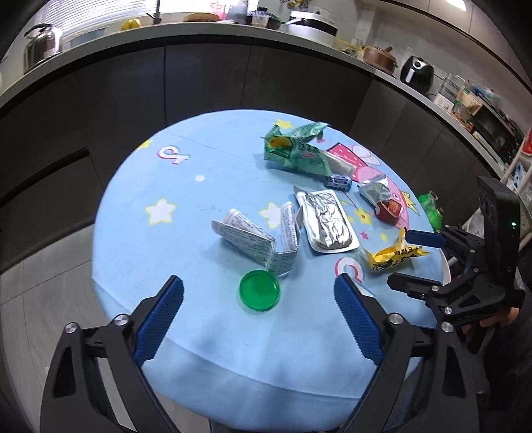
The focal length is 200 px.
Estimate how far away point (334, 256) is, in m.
0.217
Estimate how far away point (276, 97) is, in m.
0.845
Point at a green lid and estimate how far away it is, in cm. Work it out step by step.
Position in the image: (259, 290)
Edges: (238, 290), (280, 290)
Apparent span = 280 − 238 = 42 px
True span ≈ 3.8 cm
Depth = focal length × true span / apparent span = 200 × 3.8 / 42 = 18.1 cm
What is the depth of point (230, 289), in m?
0.175
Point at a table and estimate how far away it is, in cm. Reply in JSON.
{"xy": [206, 353], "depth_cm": 13.5}
